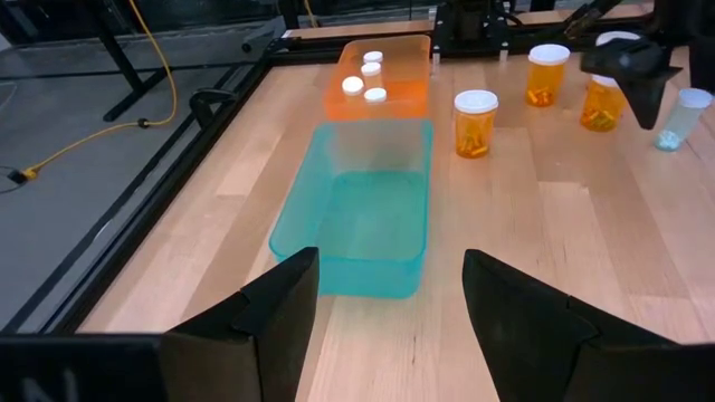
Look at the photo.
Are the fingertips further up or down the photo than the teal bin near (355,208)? Down
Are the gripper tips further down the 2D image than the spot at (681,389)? Nope
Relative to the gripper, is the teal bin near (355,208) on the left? Yep
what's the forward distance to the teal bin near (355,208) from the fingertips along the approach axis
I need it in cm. Approx. 27.7 cm
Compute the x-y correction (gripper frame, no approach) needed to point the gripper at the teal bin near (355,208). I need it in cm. Left 1.7 cm / down 8.5 cm
